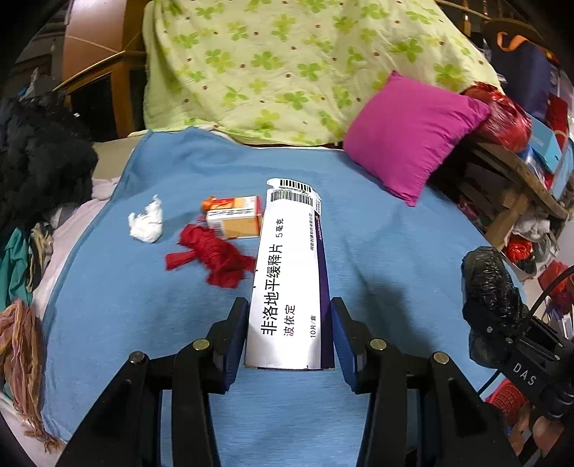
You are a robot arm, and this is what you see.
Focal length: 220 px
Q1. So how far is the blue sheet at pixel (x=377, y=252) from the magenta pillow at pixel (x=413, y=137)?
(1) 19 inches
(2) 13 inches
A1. (2) 13 inches

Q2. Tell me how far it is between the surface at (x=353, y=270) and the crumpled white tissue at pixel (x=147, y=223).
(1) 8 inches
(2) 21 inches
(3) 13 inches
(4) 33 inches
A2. (3) 13 inches

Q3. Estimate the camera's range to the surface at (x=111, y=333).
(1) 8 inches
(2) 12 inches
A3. (1) 8 inches

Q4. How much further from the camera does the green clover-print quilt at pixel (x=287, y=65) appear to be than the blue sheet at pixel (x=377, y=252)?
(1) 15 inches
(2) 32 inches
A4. (1) 15 inches

